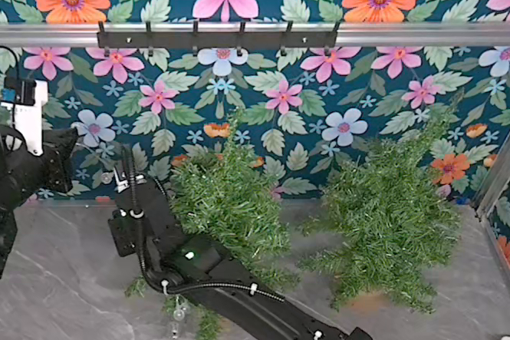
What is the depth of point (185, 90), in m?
1.057
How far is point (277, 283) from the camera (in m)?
0.960
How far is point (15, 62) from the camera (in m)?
1.002
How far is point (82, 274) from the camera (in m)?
1.110
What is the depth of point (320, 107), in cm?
108.6
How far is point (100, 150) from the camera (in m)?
1.169
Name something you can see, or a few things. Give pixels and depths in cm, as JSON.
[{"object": "black hook rail", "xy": [108, 40], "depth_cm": 93.3}]
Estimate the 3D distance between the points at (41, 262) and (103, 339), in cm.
22.6
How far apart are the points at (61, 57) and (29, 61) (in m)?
0.058
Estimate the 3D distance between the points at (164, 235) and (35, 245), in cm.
51.6
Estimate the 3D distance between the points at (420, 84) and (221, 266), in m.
0.613
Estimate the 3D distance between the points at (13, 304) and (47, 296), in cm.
6.6
